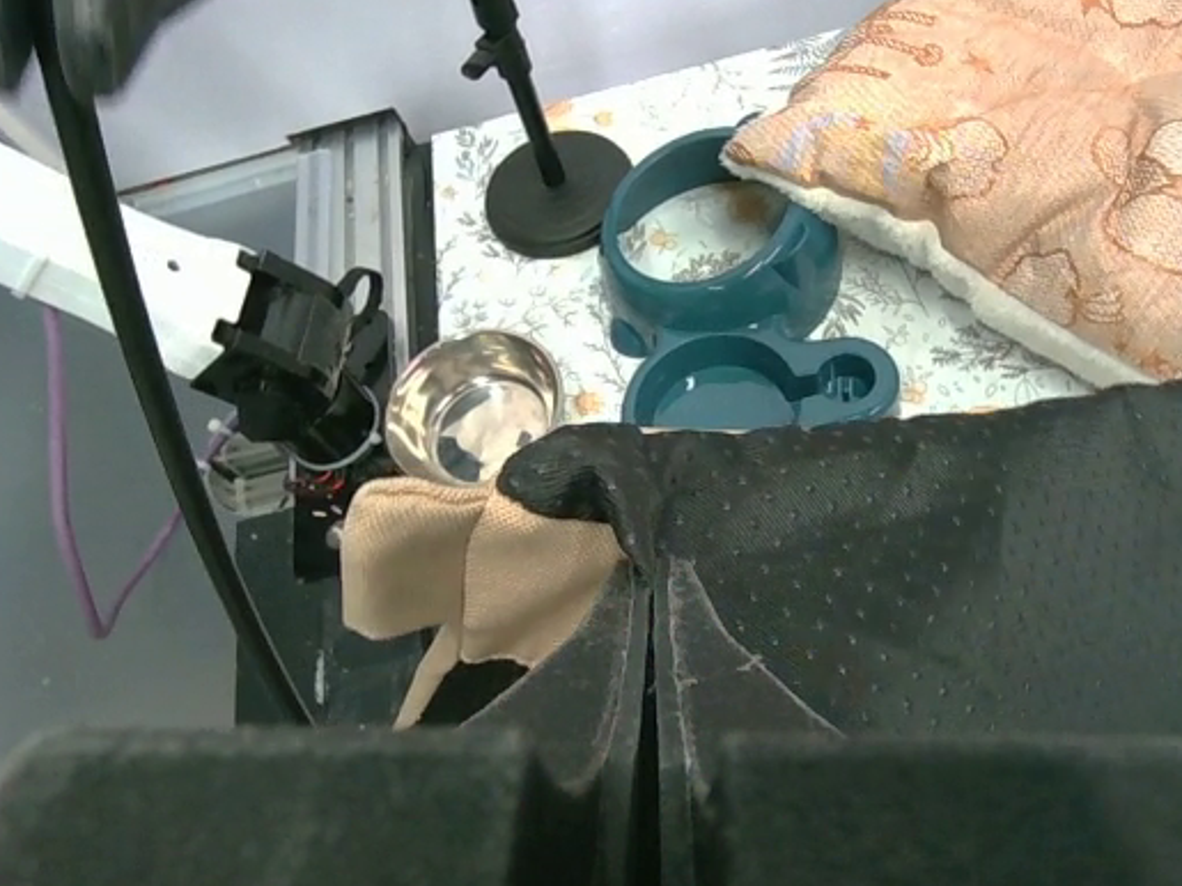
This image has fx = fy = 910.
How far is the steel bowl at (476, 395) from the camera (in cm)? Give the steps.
True span ≈ 11.6 cm
Edge pixels: (397, 462), (541, 348)
Apparent span = √((541 − 397)² + (462 − 348)²) = 184 px
Depth = focal length × true span / apparent span = 910 × 11.6 / 184 = 57.4 cm
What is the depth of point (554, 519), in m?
0.147
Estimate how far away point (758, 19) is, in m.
0.735
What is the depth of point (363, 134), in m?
0.755
